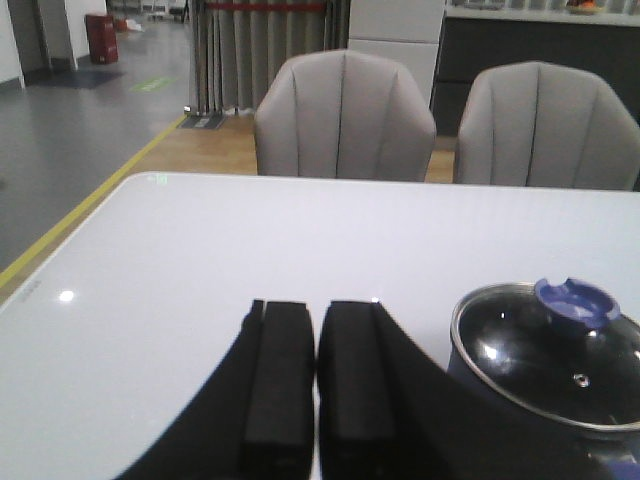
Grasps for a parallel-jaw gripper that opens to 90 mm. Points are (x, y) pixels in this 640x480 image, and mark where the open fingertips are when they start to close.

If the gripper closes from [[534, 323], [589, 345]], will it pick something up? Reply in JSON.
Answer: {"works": false, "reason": "too_narrow"}

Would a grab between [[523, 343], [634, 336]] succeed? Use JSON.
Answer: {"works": true}

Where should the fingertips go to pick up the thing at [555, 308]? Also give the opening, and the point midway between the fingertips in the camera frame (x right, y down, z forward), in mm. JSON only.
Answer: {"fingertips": [[516, 305], [624, 358]], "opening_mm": 89, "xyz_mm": [198, 90, 400]}

